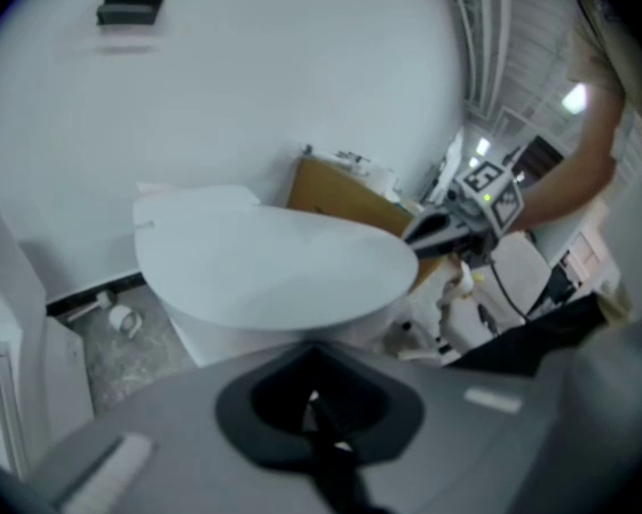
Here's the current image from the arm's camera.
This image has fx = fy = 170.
(1) Can you tell if the spot at (x=193, y=116) is closer to the camera than the spot at (x=357, y=125)? Yes or no?
Solution: Yes.
(2) Can you tell if the spot at (x=413, y=229) is closer to the camera than the spot at (x=433, y=308)? Yes or no?
Solution: Yes.
(3) Can you tell if the spot at (x=224, y=174) is closer to the camera than the spot at (x=359, y=159)? Yes or no?
Solution: Yes.
(4) How far is the spot at (x=266, y=157) from where the picture was taken? Answer in m. Tell me briefly.
Solution: I'd estimate 0.709 m.
(5) Compute the norm of the vector from the spot at (x=433, y=308) to the spot at (x=224, y=174). Answer in m. Tell me briefly.
Solution: Close to 1.820 m.
(6) how far the spot at (x=193, y=116) from the spot at (x=359, y=159)
Answer in m. Tell me briefly.
Solution: It comes to 0.974 m.
